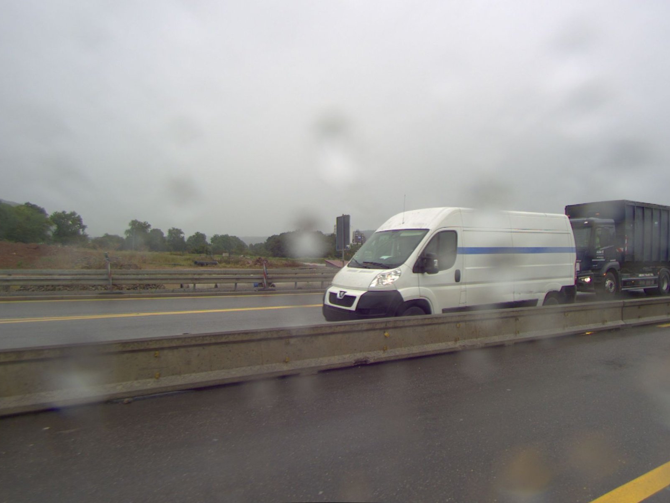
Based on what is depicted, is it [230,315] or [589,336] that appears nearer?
[589,336]

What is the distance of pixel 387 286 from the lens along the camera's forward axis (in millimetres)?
7467

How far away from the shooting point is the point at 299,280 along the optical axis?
843 inches

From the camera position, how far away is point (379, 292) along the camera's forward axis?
7.45 m

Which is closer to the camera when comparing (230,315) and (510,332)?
(510,332)

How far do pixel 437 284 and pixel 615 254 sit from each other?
44.1ft

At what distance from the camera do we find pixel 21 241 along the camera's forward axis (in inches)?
2673

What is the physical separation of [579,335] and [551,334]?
738 mm

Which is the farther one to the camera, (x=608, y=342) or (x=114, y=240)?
(x=114, y=240)

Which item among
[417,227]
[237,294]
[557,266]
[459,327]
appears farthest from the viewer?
[237,294]

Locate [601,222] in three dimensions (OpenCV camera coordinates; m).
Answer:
(11.25, -1.18, 17.41)

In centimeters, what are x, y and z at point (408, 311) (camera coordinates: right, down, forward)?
(129, 101, 719)

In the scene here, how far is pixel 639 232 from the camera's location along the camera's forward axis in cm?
1720

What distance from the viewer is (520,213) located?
8871mm

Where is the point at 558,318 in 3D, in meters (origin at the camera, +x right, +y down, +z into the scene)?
(4.43, 1.28, 8.15)

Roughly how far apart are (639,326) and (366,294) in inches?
265

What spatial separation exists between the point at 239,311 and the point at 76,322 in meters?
3.49

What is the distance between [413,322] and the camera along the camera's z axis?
6.22m

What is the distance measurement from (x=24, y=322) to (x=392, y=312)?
741 cm

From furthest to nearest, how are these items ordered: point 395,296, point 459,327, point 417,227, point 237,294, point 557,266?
point 237,294 > point 557,266 > point 417,227 > point 395,296 > point 459,327

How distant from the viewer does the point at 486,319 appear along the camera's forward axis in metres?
7.08

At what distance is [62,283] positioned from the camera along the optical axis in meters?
17.7

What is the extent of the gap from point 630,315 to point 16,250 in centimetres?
7642
